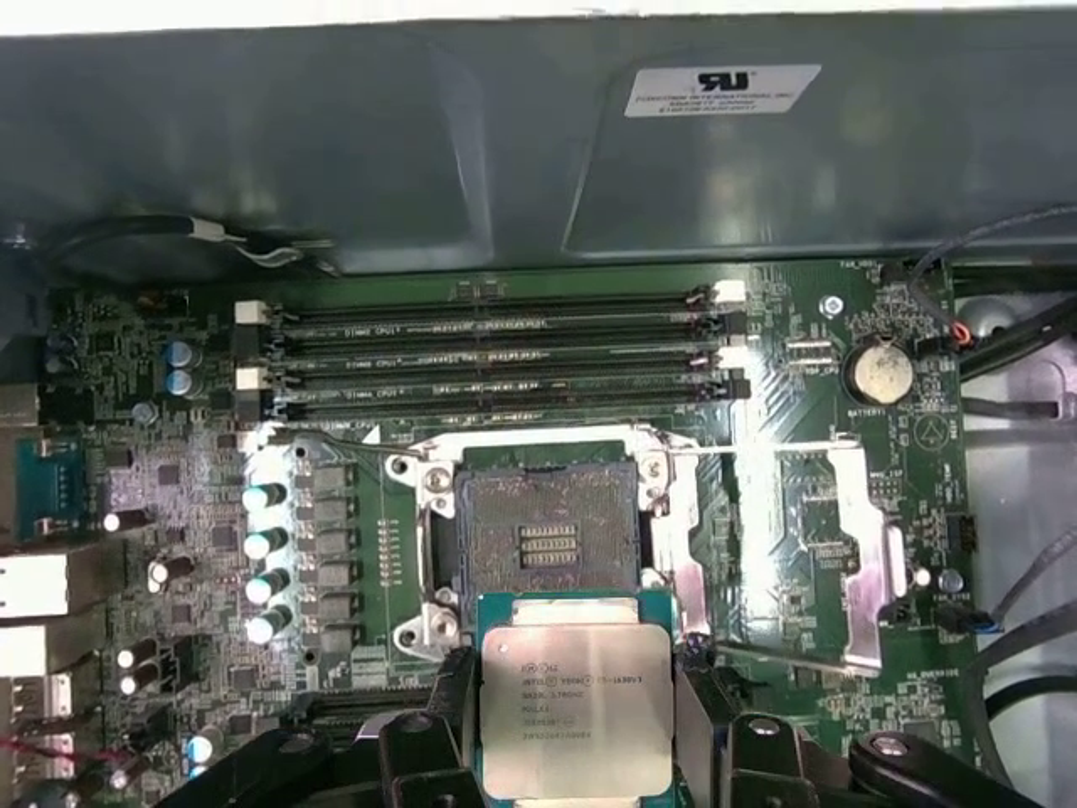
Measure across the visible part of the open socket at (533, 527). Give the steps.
Physical size ≈ 6.8 cm
Opposite edges: (433, 548), (637, 506)
Size in the image = √((637 - 433)² + (548 - 506)²) = 208 px
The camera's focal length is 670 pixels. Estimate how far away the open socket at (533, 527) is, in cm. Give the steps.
Distance from the camera = focal length · physical size / size in the image = 670 · 6.8 / 208 = 21.9 cm
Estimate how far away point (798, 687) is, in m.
0.221
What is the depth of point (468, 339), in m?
0.220
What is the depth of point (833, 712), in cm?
22.2
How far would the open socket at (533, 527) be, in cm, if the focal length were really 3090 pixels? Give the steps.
Distance from the camera = focal length · physical size / size in the image = 3090 · 6.8 / 208 = 101.0 cm
